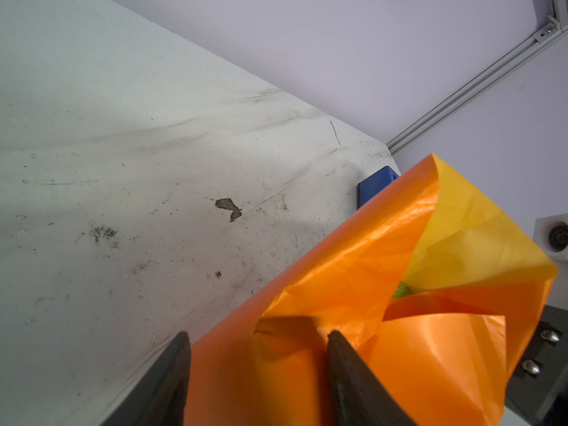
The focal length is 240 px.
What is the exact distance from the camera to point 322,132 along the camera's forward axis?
509mm

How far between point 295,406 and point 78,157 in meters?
0.232

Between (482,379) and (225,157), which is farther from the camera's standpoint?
(225,157)

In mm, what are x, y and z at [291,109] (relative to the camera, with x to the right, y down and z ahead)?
(13, -186, 461)

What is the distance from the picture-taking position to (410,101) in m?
0.660

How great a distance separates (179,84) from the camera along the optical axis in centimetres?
29.7

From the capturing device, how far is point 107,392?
140mm

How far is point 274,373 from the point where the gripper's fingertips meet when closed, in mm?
21

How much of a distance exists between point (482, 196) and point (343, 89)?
0.510m

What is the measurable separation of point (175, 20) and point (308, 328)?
0.438 metres

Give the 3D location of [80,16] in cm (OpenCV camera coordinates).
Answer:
(-23.1, -20.9, 24.5)

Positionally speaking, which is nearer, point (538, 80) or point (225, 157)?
point (225, 157)

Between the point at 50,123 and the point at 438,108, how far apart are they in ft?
2.753

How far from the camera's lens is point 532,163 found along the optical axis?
597mm

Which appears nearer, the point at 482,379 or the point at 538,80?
the point at 482,379

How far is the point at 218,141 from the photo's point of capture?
0.976 feet

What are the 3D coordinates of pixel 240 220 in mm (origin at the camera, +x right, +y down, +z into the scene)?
(-51, 8, 266)

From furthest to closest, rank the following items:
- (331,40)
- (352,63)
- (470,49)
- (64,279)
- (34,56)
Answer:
(470,49), (352,63), (331,40), (34,56), (64,279)

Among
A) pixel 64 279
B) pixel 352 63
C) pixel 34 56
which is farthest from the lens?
pixel 352 63

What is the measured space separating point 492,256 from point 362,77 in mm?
524

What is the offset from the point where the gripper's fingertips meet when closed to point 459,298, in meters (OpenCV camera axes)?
(0.095, -0.011, 0.032)

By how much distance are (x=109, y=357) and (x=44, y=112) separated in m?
0.195

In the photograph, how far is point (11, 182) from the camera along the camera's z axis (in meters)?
0.149

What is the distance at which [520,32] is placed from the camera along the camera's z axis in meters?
0.588

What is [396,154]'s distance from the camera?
795mm

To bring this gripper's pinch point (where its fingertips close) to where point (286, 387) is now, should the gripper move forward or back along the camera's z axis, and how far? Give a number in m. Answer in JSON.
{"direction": "back", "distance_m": 0.021}

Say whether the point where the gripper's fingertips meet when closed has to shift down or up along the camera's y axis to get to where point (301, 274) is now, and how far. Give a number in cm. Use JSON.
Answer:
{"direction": "up", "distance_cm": 2.9}
